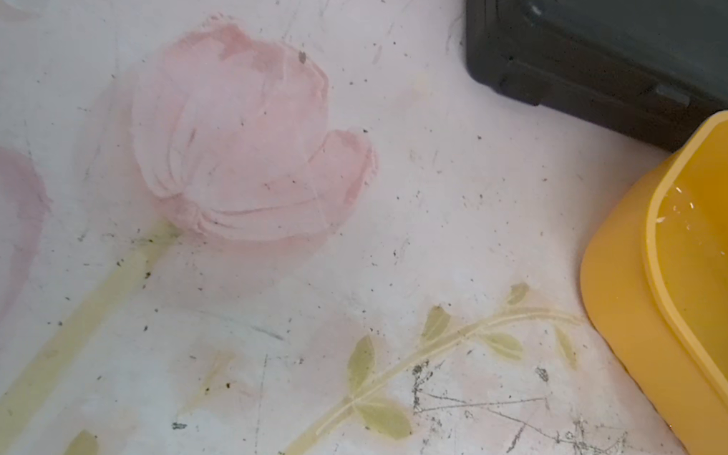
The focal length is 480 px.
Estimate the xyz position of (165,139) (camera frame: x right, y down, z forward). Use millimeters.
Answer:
(-86, -35, 233)

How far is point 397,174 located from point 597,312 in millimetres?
137

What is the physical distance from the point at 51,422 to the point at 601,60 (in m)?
0.30

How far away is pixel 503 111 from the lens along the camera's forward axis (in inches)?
12.04

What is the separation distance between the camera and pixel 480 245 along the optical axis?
0.27 m

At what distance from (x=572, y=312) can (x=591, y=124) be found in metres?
0.13

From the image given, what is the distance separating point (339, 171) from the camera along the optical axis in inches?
10.07

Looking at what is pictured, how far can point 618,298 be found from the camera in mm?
245

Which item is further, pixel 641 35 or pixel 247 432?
pixel 641 35

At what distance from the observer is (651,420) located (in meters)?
0.27

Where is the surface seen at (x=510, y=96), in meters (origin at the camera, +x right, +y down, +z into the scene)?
(0.092, -0.074, 0.302)

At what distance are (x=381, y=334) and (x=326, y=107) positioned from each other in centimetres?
11.4

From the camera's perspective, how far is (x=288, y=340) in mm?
219

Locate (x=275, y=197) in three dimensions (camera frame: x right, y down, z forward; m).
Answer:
(-0.040, -0.012, 0.240)

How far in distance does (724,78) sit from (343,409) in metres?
0.29

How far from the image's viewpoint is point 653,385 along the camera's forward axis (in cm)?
25.3

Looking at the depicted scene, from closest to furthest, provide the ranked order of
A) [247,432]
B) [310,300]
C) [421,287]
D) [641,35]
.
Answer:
1. [247,432]
2. [310,300]
3. [421,287]
4. [641,35]

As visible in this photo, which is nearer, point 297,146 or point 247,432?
point 247,432

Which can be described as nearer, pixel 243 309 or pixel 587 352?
pixel 243 309

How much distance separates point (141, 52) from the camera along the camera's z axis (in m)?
0.24

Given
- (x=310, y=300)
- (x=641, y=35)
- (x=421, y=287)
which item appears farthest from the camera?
(x=641, y=35)

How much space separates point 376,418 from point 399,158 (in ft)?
0.43

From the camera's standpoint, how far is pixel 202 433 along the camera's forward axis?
197 millimetres
